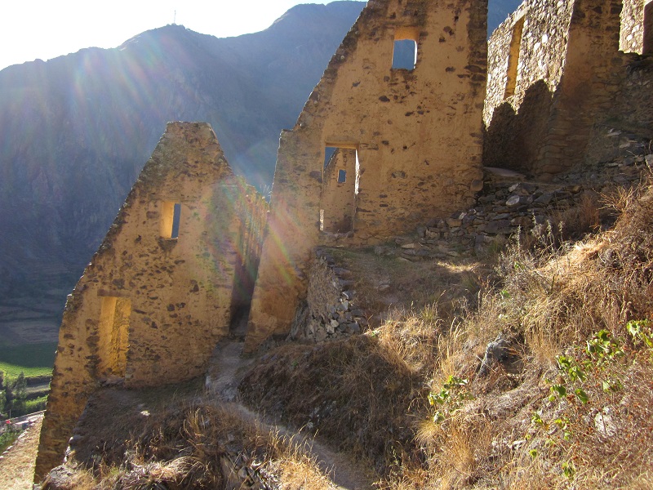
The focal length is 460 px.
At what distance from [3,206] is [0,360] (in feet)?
102

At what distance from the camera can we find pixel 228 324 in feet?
29.3

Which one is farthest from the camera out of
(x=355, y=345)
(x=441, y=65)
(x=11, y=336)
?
(x=11, y=336)

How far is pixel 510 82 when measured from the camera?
430 inches

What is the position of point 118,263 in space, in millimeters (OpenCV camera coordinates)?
(-4026, 356, 8922)

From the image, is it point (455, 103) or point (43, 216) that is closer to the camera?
point (455, 103)

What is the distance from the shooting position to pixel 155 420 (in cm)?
573

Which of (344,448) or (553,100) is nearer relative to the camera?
(344,448)

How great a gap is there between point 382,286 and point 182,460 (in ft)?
11.4

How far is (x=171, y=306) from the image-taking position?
8.88 meters

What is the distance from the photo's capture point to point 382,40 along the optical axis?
863cm

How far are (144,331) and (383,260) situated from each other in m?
4.75

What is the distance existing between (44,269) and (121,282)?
51728mm

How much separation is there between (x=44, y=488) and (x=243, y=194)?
18.3 ft

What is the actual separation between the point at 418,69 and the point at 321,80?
183cm

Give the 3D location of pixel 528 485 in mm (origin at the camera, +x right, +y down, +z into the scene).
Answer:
(1101, 1310, 2510)

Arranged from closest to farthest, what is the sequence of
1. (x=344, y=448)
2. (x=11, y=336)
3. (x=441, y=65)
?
1. (x=344, y=448)
2. (x=441, y=65)
3. (x=11, y=336)

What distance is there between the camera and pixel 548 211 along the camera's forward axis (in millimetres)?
7250

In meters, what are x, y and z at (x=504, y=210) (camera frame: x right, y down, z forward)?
(3.04, -0.59, 7.88)

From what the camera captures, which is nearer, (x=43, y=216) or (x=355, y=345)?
(x=355, y=345)

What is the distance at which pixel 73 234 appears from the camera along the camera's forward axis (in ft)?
191

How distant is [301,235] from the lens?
8.77 meters

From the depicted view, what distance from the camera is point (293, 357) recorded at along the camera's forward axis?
5.90 m
